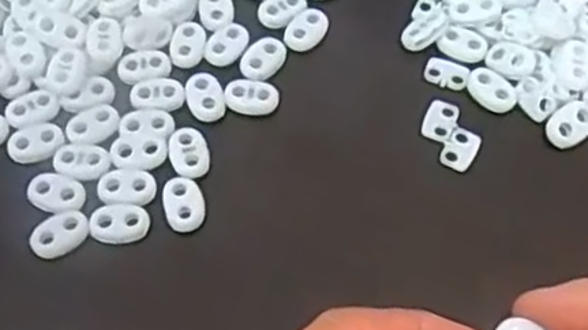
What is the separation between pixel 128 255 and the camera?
1.039 ft

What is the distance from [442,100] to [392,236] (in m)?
0.07

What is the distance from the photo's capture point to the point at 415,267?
325 mm

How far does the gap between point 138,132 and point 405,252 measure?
0.383 feet

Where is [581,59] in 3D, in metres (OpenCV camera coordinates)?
(0.120, -0.044, 0.352)

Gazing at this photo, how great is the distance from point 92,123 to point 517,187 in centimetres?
17.4

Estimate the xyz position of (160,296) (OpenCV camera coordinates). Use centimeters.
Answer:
(-5.0, 4.9, 31.1)

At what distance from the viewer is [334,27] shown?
14.61 inches

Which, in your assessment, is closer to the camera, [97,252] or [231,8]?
[97,252]

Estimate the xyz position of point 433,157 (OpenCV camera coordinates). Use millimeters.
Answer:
(56, -3, 340)

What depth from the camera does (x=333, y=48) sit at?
366 mm

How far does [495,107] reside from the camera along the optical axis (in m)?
0.35

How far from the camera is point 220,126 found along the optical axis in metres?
0.35

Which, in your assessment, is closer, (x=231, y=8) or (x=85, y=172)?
(x=85, y=172)

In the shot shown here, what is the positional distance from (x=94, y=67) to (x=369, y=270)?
141mm

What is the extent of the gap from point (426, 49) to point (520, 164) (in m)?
0.07

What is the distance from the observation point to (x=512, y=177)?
337 millimetres

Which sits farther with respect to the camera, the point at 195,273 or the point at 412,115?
the point at 412,115

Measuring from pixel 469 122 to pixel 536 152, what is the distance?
0.03 m

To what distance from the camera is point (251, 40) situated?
366 mm

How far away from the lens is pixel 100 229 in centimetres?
31.7
